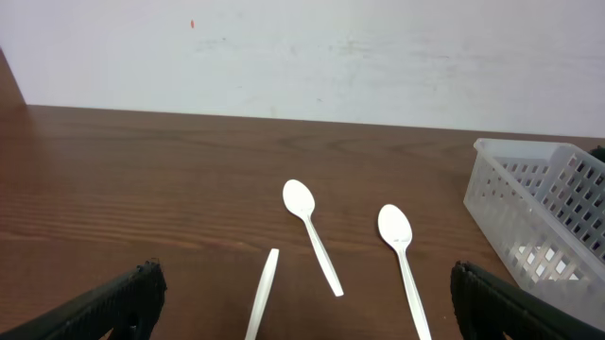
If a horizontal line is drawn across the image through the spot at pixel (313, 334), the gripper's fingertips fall above it.
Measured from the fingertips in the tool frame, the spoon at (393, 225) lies 0.103 m right, 0.141 m down and 0.220 m forward.
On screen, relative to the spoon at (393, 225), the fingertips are lower.
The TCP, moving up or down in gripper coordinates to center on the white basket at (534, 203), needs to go 0.073 m down.
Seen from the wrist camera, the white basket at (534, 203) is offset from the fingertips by 0.205 m right.
